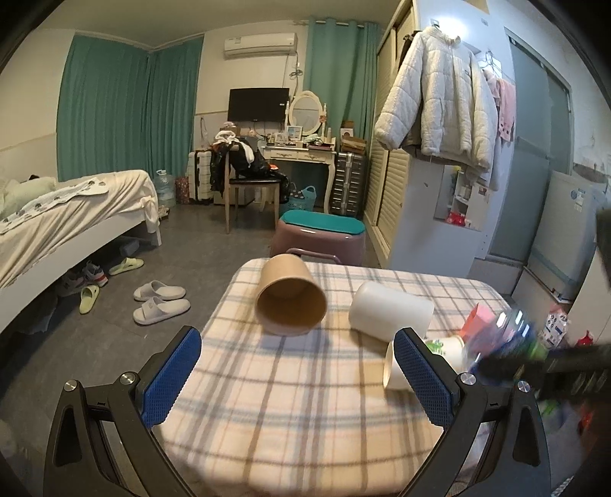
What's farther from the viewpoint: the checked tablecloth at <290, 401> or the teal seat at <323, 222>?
The teal seat.
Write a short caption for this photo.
Cups lying on a checked tablecloth in a bedroom
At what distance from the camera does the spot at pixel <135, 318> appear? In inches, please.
34.7 inches.
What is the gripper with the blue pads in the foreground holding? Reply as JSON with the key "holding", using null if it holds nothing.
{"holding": null}
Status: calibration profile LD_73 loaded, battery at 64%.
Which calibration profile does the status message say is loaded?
LD_73
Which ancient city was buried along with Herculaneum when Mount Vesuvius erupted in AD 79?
Pompeii
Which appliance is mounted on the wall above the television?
An air conditioner is mounted on the wall above the television.
